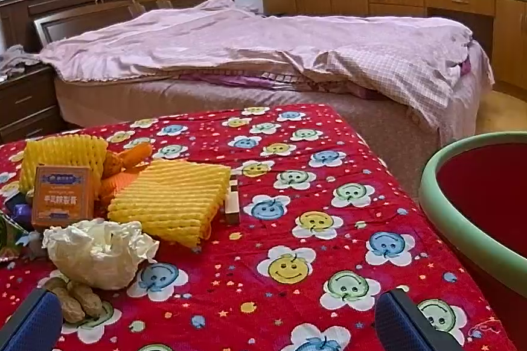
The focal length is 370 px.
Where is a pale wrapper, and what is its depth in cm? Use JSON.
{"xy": [101, 254], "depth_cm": 21.7}
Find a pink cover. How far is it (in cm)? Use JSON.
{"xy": [409, 60], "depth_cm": 79.1}
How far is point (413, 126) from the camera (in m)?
0.76
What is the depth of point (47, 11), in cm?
197.7
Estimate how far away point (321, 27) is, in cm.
179.7
